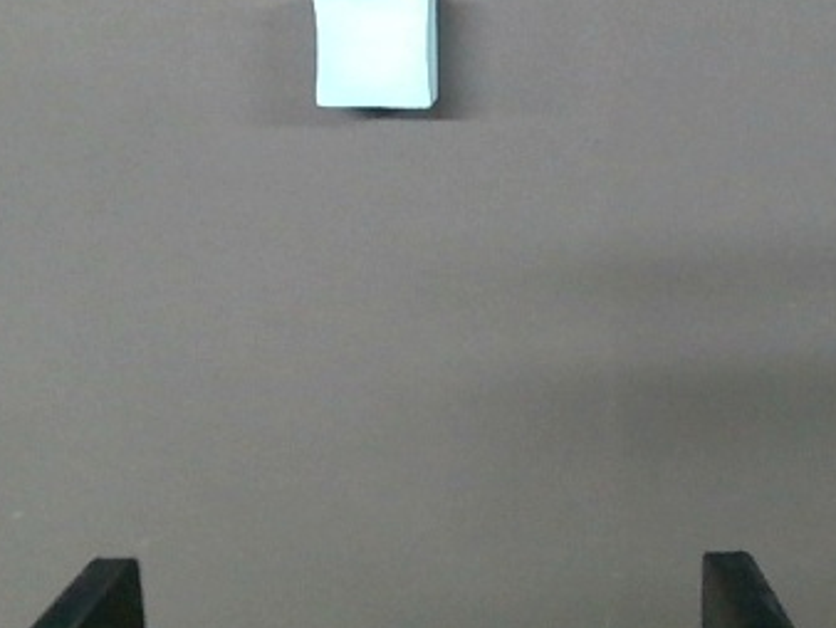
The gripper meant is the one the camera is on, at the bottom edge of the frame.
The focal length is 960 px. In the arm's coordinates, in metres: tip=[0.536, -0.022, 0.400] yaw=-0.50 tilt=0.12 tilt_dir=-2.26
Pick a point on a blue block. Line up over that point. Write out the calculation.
Blue block: pixel (372, 23)
Going straight down, the gripper lands at: (485, 217)
Gap right in the image: about -0.053 m
Gap up in the image: about 0.109 m
Image right, in the arm's axes = (cos(yaw), sin(yaw)) = (cos(-0.50), sin(-0.50)) = (0.878, -0.479)
Image up, in the arm's axes = (-sin(yaw), cos(yaw)) = (0.479, 0.878)
Move = gap right * image right + gap up * image up = -0.053 * (0.878, -0.479) + 0.109 * (0.479, 0.878) = (0.006, 0.121) m
Target = tip + move = (0.536, -0.022) + (0.006, 0.121) = (0.542, 0.099) m
Length of the move = sqrt(0.006^2 + 0.121^2) = 0.121 m
Lined up to begin with (within 0.02 m)? 0.121 >= 0.02, so no
